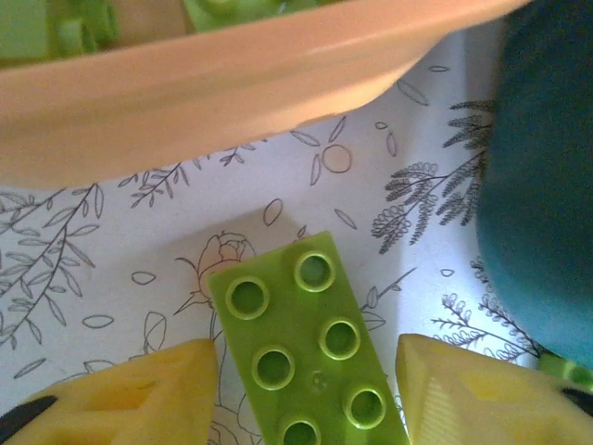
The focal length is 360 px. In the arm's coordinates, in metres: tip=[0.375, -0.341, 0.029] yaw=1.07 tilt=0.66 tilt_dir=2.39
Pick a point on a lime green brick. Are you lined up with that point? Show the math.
Lime green brick: at (310, 352)
Where the gripper would land, going straight down: (306, 355)
Error right in the image ≈ -0.001 m
Error up in the image ≈ 0.003 m
Image right, in the arm's axes = (cos(yaw), sin(yaw)) = (cos(1.07), sin(1.07)) = (0.480, 0.877)
Image up, in the arm's axes = (-sin(yaw), cos(yaw)) = (-0.877, 0.480)
Move = error right × image right + error up × image up = -0.001 × (0.480, 0.877) + 0.003 × (-0.877, 0.480) = (-0.003, 0.001) m
Goal = tip + move = (0.375, -0.341) + (-0.003, 0.001) = (0.372, -0.340) m
Distance to move = √((-0.003)² + 0.001²) = 0.003 m
Lined up (within 0.02 m)? 0.003 < 0.02, so yes
